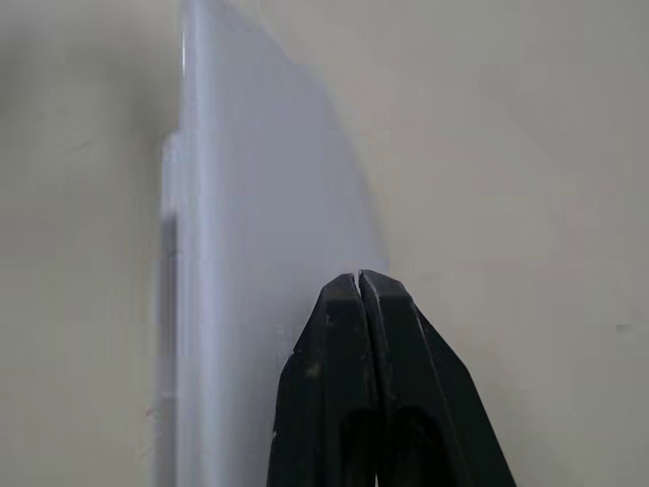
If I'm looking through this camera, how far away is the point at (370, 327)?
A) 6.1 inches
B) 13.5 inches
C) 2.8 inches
C) 2.8 inches
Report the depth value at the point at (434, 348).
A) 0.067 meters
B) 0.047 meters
A) 0.067 meters
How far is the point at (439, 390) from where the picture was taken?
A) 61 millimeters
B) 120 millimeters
A) 61 millimeters
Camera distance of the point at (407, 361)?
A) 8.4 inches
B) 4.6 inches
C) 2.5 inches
C) 2.5 inches
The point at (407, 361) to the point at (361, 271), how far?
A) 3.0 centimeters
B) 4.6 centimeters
A) 3.0 centimeters
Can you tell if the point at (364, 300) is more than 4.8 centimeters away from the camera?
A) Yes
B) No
A) Yes
